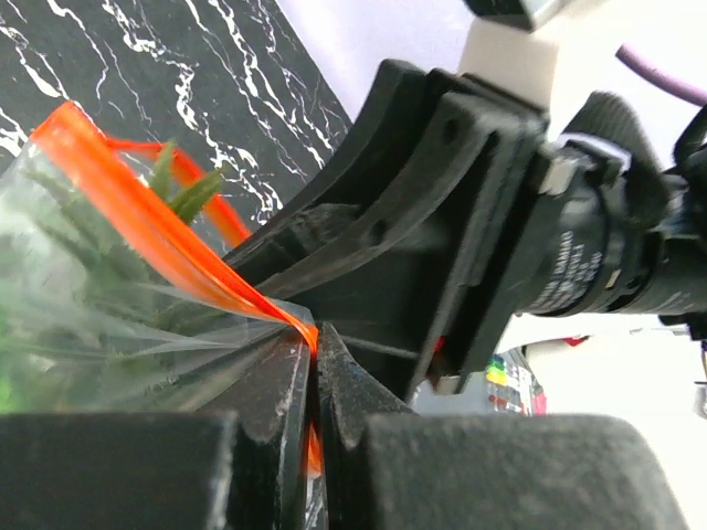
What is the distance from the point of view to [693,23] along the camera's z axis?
51.9 cm

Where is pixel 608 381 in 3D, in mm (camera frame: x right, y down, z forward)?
(1345, 619, 2610)

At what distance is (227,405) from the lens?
79 millimetres

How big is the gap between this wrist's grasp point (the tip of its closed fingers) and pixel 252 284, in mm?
32

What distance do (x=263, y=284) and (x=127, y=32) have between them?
1.200 feet

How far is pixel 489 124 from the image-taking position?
4.70 inches

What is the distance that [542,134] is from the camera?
0.425ft

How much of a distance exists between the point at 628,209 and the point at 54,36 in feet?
1.314

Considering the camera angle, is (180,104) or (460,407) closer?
(180,104)

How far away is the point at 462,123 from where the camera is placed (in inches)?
4.83

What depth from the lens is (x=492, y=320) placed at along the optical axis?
15.4 centimetres

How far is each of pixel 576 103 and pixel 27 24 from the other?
0.382 meters

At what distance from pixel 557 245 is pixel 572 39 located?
61 mm

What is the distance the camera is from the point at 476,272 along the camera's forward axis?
0.145 m

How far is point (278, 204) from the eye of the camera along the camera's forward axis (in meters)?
0.507

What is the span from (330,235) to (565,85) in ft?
0.266

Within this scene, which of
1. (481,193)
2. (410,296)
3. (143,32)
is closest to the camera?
(481,193)

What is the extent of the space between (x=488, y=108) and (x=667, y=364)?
9.611 feet

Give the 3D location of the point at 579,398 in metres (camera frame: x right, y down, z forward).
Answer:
(1.203, 0.713, 2.622)

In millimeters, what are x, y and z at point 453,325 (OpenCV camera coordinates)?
(33, 20, 163)

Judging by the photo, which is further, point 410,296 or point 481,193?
point 410,296

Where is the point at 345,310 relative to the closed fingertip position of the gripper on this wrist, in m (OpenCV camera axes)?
(0.010, -0.006, 0.003)

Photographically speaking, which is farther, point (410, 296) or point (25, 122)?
point (25, 122)

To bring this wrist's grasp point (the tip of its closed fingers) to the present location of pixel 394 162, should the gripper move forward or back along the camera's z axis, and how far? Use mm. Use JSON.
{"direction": "forward", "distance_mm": 19}

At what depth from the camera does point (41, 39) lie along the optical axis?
339 mm

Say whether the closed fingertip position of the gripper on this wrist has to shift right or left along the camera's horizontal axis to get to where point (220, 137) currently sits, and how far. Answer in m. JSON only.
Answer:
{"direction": "left", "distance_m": 0.119}

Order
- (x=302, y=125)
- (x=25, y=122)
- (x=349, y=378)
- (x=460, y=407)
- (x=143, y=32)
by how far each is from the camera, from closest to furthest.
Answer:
(x=349, y=378)
(x=25, y=122)
(x=143, y=32)
(x=302, y=125)
(x=460, y=407)
